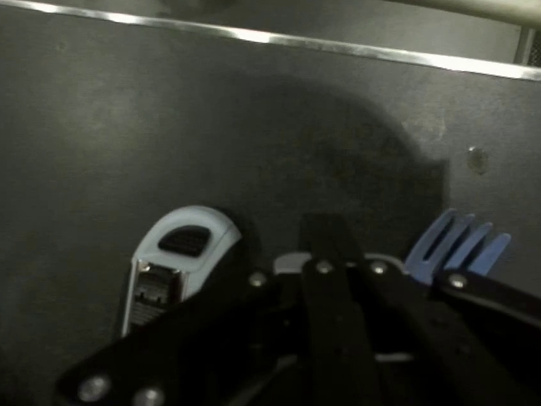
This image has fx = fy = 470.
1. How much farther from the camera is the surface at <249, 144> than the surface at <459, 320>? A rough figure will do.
95 millimeters
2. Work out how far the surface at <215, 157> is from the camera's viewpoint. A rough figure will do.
198 millimeters
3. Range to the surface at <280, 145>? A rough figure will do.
194 millimeters
